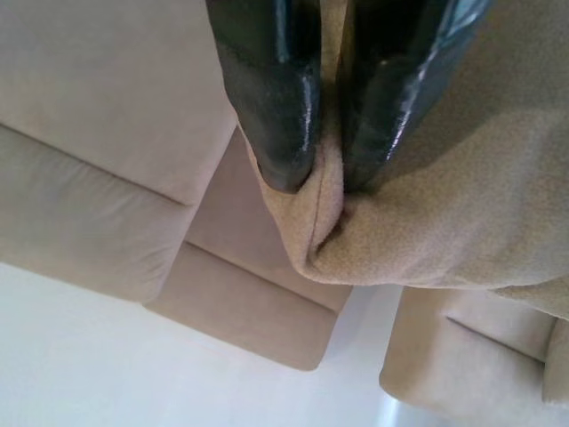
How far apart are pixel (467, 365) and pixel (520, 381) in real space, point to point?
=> 157 millimeters
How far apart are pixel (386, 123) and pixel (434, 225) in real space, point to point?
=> 38 millimeters
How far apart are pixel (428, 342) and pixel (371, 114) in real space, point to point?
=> 900 millimeters
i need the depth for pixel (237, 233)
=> 848 millimeters
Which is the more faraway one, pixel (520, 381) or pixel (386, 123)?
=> pixel (520, 381)
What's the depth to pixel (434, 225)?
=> 91 millimeters
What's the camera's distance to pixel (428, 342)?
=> 839 millimeters
